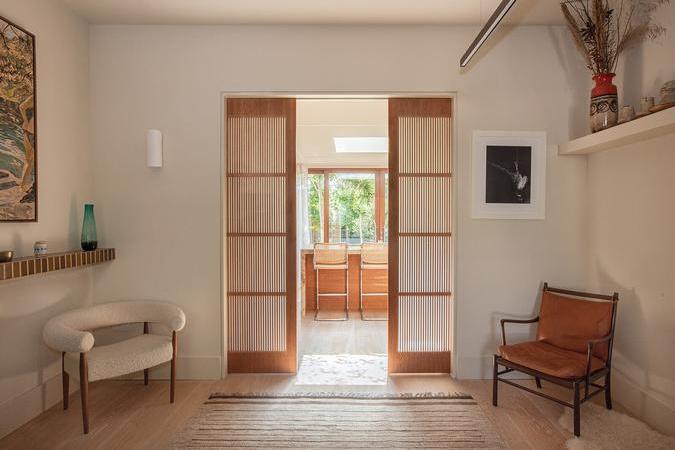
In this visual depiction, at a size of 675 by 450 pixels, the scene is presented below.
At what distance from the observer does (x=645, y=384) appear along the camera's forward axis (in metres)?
2.62

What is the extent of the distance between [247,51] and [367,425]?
2914 mm

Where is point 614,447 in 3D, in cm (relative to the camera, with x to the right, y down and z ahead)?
(157, 126, 226)

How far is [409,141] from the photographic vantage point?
3.34m

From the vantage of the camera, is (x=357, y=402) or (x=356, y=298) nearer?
(x=357, y=402)

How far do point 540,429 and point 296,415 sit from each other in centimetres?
155

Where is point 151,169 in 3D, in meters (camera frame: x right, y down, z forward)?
(-1.51, -0.45, 3.23)

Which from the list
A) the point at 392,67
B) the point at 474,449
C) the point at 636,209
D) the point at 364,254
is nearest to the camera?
the point at 474,449

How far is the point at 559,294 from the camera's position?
10.3ft

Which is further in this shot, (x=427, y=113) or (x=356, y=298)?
(x=356, y=298)

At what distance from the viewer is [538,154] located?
321 centimetres

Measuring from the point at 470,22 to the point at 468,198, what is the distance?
1.39 metres

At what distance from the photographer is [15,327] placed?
253cm

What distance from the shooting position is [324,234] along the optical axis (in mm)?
6965

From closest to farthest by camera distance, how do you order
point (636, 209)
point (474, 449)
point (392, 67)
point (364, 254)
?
point (474, 449)
point (636, 209)
point (392, 67)
point (364, 254)

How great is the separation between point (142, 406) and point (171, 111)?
223cm

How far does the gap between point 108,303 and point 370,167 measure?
4.67 m

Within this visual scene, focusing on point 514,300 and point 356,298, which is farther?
point 356,298

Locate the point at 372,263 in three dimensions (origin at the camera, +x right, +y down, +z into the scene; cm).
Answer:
(48, 52, 543)

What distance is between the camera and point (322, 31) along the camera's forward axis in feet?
10.5

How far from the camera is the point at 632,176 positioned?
2.72 metres

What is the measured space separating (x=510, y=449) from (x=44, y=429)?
2.84 m

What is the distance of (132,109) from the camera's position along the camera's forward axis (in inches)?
127
